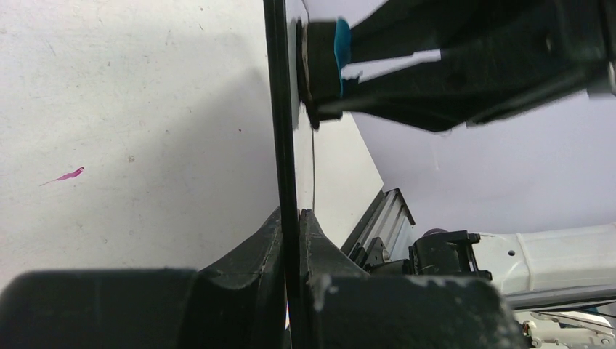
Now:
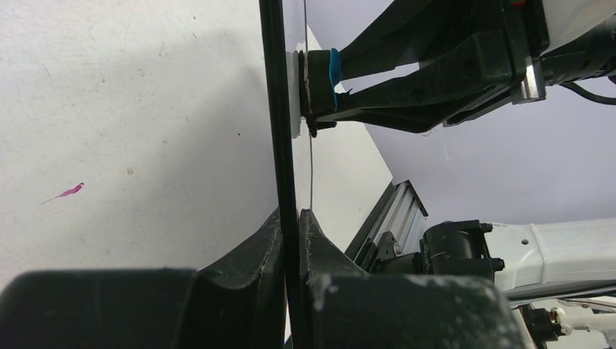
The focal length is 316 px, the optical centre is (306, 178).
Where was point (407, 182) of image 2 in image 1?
[397, 190]
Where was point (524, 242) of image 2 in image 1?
[511, 253]
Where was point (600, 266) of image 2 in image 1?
[581, 280]
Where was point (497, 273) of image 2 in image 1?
hidden
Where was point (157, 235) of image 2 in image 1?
[156, 226]
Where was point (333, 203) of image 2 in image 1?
[327, 205]
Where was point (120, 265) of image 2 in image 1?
[117, 254]
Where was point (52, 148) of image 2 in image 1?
[53, 129]
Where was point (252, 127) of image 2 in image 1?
[253, 124]
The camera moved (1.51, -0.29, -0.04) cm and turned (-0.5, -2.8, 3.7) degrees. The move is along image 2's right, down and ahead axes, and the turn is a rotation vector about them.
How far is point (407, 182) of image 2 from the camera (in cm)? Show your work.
In image 1: (397, 190)
Lens distortion: small
With the camera's turn undone = (397, 190) rotated by (0.5, 2.8, -3.7) degrees = (414, 181)
Shift in x = 414 − 407 = 7 px, too small to triangulate
Depth by eye ≈ 68.7 cm
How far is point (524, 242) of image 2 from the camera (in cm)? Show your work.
In image 1: (511, 253)
Lens distortion: small
With the camera's turn undone = (511, 253) rotated by (0.5, 2.8, -3.7) degrees = (538, 238)
Shift in x = 538 − 524 = 14 px
Pixels from centre = 538 − 306 = 232 px
Depth = (focal length × move right − pixels from centre × move ahead) / shift = (316 × 1.51 − 232 × (-0.04)) / 14 = (477.16 − (-9.28)) / 14 = 486.44 / 14 = 34.7 cm
